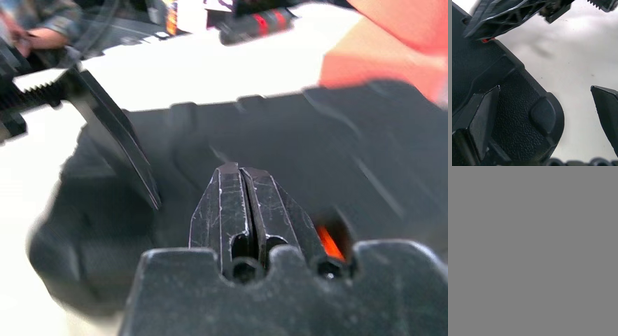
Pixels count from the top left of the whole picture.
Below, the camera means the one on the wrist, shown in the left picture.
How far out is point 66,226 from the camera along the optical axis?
0.406 ft

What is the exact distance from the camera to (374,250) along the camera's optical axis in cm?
5.4

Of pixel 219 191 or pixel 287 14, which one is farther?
pixel 287 14

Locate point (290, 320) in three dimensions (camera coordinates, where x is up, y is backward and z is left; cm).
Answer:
(-2.3, -4.1, -1.0)

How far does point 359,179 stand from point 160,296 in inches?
5.24

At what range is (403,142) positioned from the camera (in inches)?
6.79

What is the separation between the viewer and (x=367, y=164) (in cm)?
15.9

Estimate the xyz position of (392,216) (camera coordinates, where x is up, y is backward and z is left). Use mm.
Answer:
(-23, -125, -76)

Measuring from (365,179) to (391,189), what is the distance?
0.013 meters

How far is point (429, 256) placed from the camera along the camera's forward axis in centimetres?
5.2

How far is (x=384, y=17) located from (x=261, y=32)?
271 mm

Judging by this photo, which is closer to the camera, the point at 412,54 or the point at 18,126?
the point at 18,126

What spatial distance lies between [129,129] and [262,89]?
0.245m

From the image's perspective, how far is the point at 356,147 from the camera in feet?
0.559

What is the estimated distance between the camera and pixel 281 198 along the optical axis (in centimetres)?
7.4

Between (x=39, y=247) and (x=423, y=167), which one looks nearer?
(x=39, y=247)

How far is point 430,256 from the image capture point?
0.052m
